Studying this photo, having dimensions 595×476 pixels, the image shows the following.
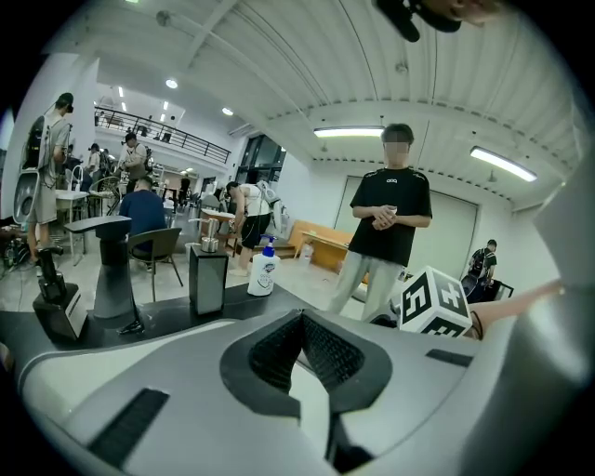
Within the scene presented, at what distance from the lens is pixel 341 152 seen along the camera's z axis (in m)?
3.010

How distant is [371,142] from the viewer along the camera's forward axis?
2.289 m

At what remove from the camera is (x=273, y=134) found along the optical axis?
2.527 m

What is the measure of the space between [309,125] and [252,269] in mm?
2788

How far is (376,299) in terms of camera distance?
795mm

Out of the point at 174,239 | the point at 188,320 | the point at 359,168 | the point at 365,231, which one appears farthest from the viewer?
the point at 359,168

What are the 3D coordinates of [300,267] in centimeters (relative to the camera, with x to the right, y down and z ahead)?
(0.7, 56.1, 307.4)

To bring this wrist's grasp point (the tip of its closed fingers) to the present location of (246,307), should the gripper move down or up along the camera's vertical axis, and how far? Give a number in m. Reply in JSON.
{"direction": "down", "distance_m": 0.106}

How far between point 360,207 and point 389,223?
308 millimetres

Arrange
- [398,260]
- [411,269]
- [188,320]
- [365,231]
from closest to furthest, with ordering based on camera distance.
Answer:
[188,320] < [398,260] < [365,231] < [411,269]

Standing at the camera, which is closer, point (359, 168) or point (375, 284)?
point (375, 284)

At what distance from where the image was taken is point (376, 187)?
2.823 ft

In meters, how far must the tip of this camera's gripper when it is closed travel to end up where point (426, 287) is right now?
0.140

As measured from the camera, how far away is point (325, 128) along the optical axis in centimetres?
187.6

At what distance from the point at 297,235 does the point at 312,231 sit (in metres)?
0.502

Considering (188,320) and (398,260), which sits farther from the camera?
(398,260)

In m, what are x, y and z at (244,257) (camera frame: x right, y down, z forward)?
(-0.819, 0.233, 1.954)

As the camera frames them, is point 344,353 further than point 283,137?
No

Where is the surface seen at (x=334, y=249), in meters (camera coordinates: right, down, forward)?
(0.847, 0.193, 3.469)

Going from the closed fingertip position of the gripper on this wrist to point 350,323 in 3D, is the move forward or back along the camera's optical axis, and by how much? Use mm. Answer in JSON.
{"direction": "back", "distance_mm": 34}

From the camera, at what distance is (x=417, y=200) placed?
70.1cm

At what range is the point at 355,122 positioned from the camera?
1.812 m

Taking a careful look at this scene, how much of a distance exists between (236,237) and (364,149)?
3244 millimetres

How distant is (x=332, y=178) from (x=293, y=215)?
1585 mm

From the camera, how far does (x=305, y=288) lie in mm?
2146

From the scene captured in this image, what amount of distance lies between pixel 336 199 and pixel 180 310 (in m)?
3.872

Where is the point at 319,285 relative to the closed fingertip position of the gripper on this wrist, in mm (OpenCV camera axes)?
(321, 714, 2271)
